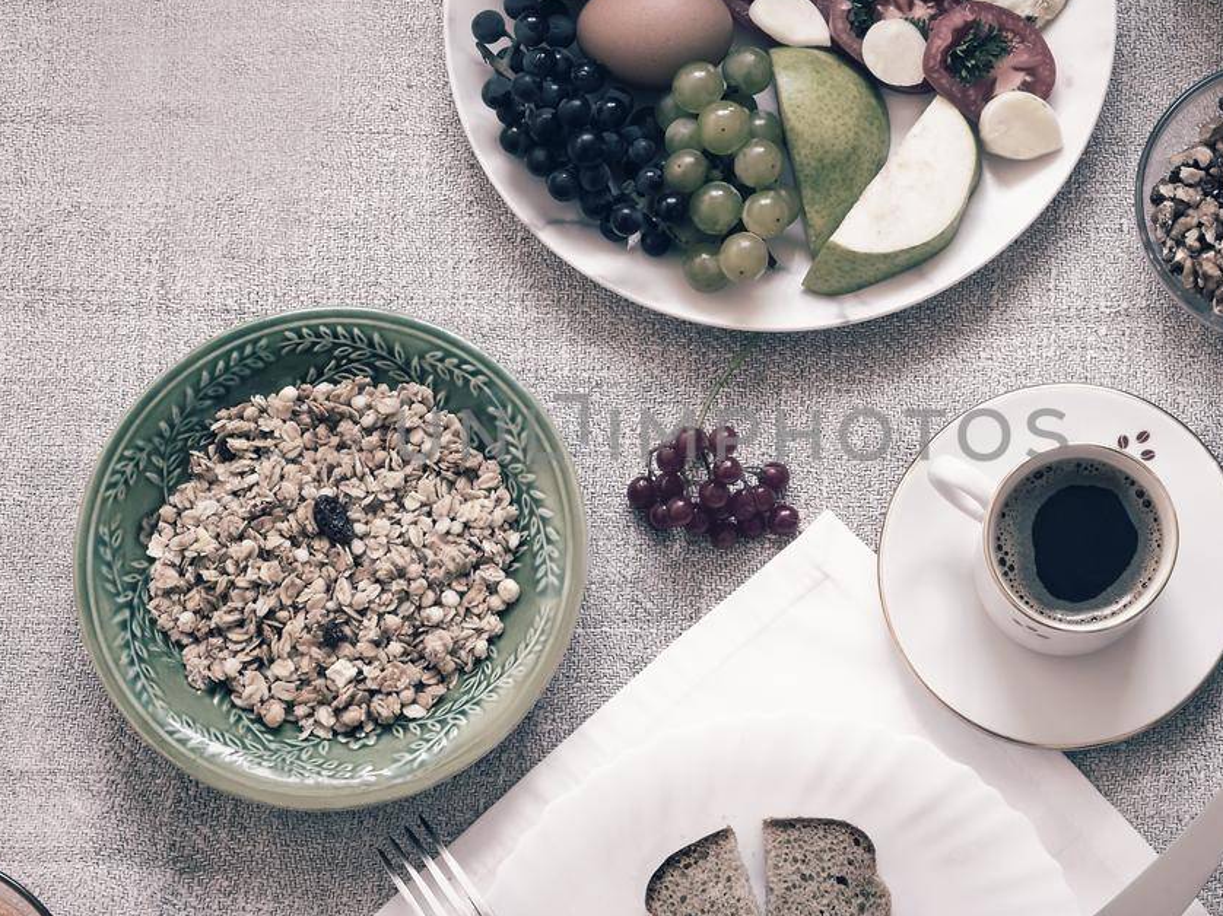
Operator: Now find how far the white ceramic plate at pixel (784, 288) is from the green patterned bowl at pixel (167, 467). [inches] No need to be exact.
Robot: I'd say 10 in.
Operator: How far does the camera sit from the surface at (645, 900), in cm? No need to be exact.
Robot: Looks like 79 cm.
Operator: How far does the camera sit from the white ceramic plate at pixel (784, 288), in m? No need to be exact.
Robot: 0.83 m.
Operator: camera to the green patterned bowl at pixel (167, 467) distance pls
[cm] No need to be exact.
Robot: The camera is 82 cm from the green patterned bowl at pixel (167, 467).
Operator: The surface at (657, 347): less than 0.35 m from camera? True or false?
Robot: False
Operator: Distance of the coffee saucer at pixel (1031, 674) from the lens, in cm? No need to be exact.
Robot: The depth is 80 cm.
